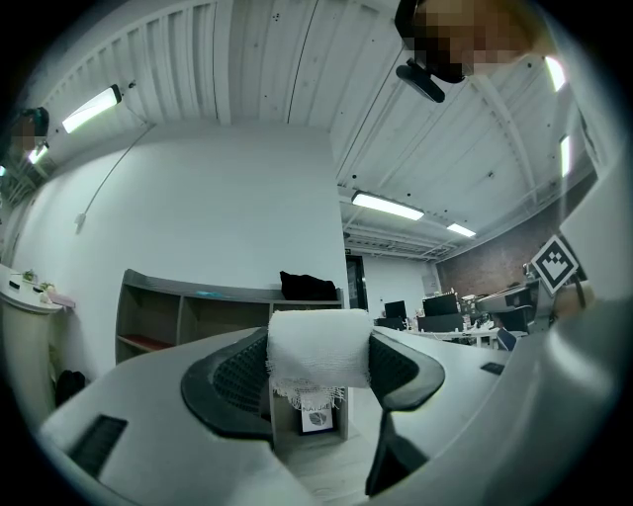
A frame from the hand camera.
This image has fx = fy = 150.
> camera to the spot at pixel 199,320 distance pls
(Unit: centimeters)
~46.7 centimeters.
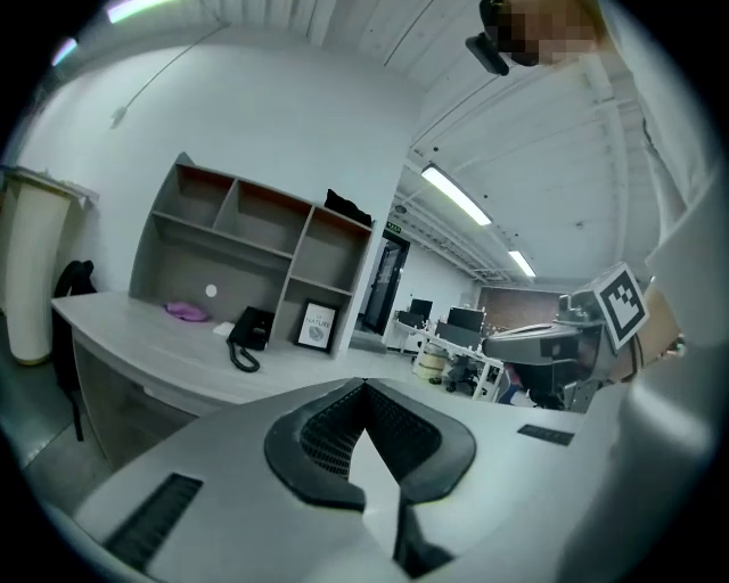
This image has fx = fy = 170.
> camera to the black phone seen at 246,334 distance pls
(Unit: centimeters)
~48.5 centimeters.
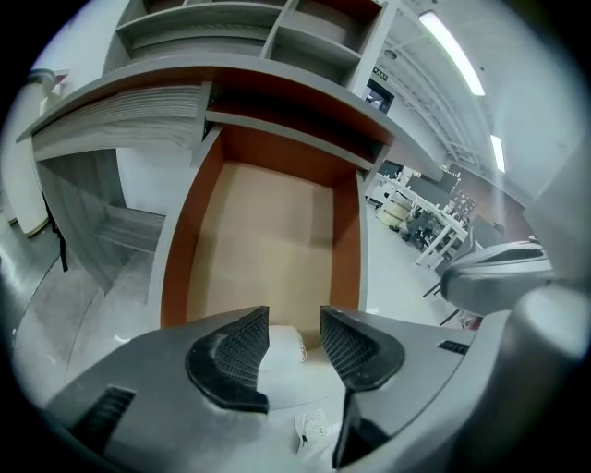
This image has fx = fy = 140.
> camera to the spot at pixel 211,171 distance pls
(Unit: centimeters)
~13.3 centimeters.
